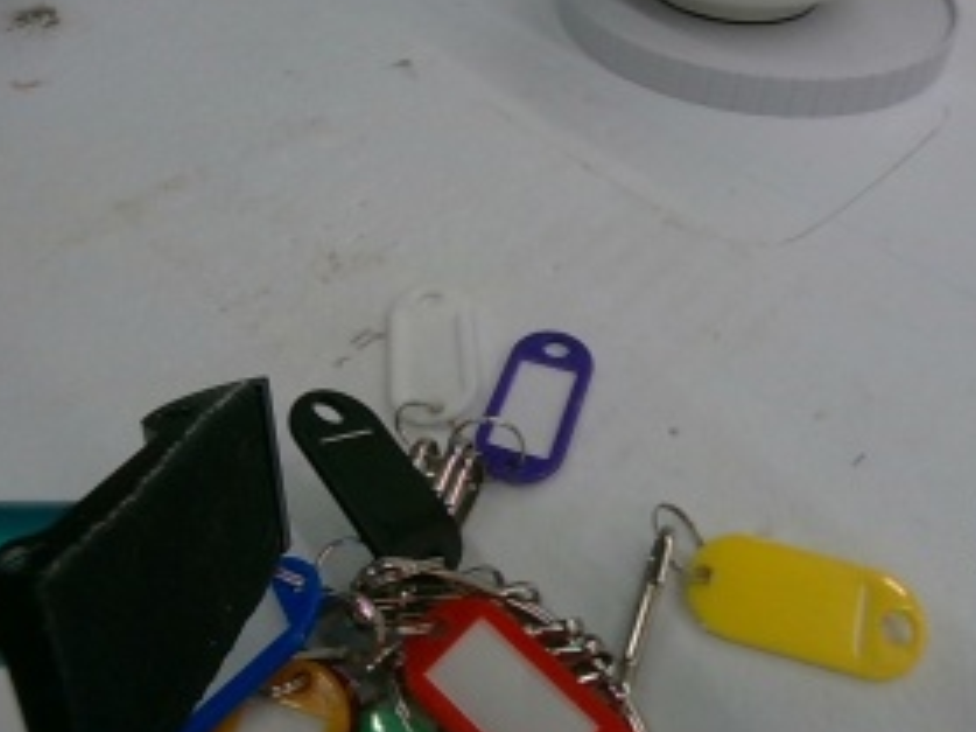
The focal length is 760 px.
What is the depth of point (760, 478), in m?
0.177
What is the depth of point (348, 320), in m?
0.205
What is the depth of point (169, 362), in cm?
19.3
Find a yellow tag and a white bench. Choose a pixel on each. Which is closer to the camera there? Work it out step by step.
Yellow tag: at (806, 604), depth ≈ 15.2 cm
White bench: at (159, 183), depth ≈ 24.0 cm
Compare the depths: 15.2 < 24.0
Closer: yellow tag
